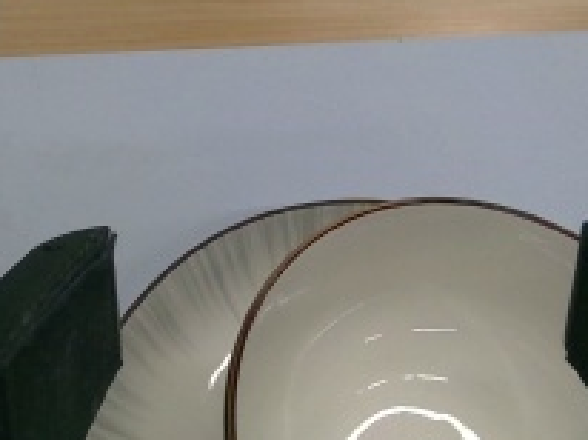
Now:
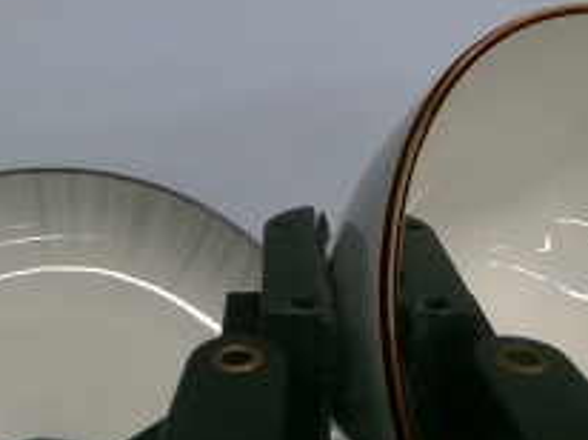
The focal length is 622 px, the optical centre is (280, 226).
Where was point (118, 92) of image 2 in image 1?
[395, 140]
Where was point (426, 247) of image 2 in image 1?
on the gripper
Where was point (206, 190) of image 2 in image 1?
hidden
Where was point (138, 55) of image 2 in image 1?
[408, 107]
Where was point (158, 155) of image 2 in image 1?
hidden
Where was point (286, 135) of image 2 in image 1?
[558, 193]
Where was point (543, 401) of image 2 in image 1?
on the gripper
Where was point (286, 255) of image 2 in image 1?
on the gripper
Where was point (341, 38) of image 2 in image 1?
out of view
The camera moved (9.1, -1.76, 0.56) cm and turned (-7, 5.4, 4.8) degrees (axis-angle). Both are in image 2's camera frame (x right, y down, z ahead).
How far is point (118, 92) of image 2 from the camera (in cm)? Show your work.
Same point in image 1: (395, 140)
Lens distortion: small
Without the rotation = (395, 140) rotated by (7, -5.4, -4.8) degrees = (327, 55)
Shift in x = 327 - 118 = 209 px
Pixels from centre = 327 - 280 = 47 px
Depth = (focal length * move right - pixels from centre * move ahead) / shift = (622 * 9.1 - 47 * 0.56) / 209 = (5660.2 - 26.32) / 209 = 5633.88 / 209 = 27.0 cm
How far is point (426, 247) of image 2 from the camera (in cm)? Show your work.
Same point in image 1: it moves with the camera, so can't triangulate
Depth ≈ 8.8 cm
